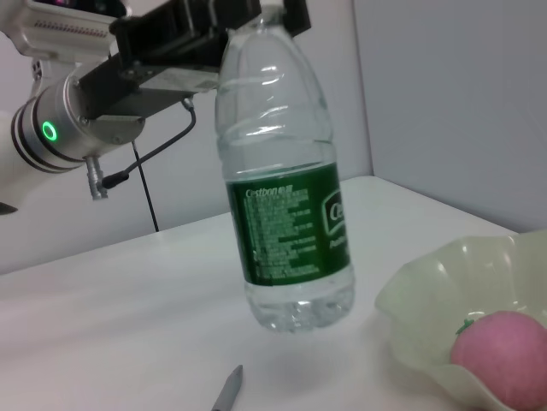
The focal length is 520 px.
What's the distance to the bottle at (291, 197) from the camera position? 256 millimeters.
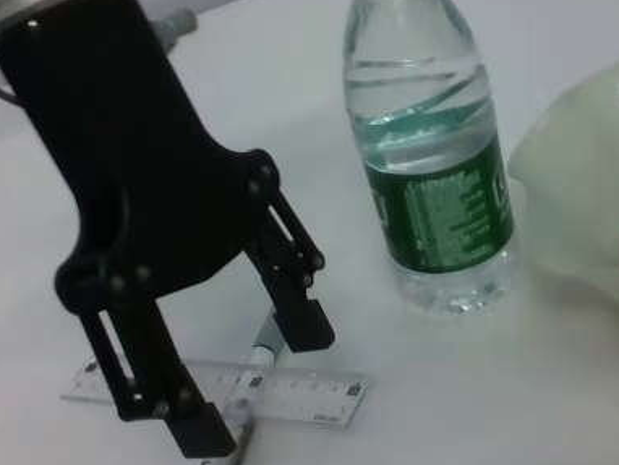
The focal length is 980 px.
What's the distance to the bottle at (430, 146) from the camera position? 388 millimeters.
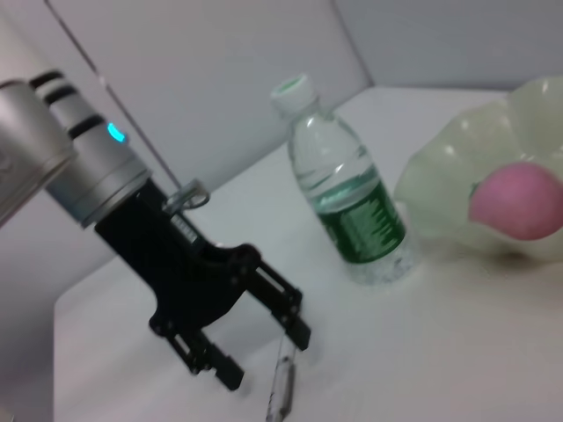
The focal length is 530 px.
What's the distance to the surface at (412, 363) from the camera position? 353 millimeters.
